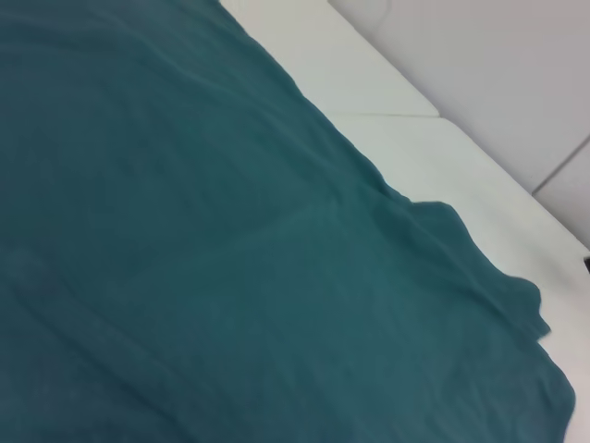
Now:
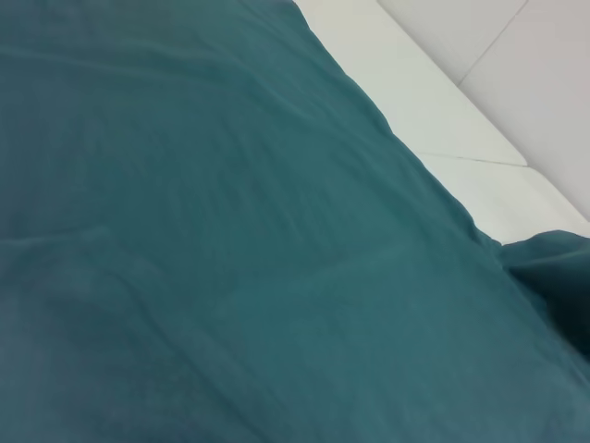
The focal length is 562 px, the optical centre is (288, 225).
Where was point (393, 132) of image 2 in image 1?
[303, 95]
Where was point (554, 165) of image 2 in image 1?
[464, 113]
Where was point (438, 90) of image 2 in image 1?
[350, 47]
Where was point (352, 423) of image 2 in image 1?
[262, 388]
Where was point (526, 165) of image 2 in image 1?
[438, 115]
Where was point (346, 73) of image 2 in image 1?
[251, 37]
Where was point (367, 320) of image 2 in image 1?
[277, 286]
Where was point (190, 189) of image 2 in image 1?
[82, 173]
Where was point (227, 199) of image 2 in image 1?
[123, 180]
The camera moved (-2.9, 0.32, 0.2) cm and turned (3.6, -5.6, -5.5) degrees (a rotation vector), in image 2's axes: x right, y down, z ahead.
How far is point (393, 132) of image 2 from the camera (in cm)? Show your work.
Same point in image 1: (303, 95)
Lens distortion: small
With the camera's turn undone = (303, 95) rotated by (-3.6, 5.6, 5.5) degrees = (368, 135)
Shift in x = 368 − 393 = -25 px
Pixels from centre = 368 − 288 = 80 px
Depth = (focal length × move right − pixels from centre × move ahead) ÷ shift = (562 × (-2.9) − 80 × 0.2) ÷ (-25) = (-1629.8 − 16) ÷ (-25) = -1645.8 ÷ (-25) = 65.8 cm
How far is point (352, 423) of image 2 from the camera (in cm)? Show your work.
Same point in image 1: (262, 388)
Lens distortion: small
With the camera's turn undone = (262, 388) rotated by (-3.6, 5.6, 5.5) degrees = (299, 426)
Shift in x = 299 − 352 = -53 px
Pixels from centre = 299 − 288 = 11 px
Depth = (focal length × move right − pixels from centre × move ahead) ÷ shift = (562 × (-2.9) − 11 × 0.2) ÷ (-53) = (-1629.8 − 2.2) ÷ (-53) = -1632 ÷ (-53) = 30.8 cm
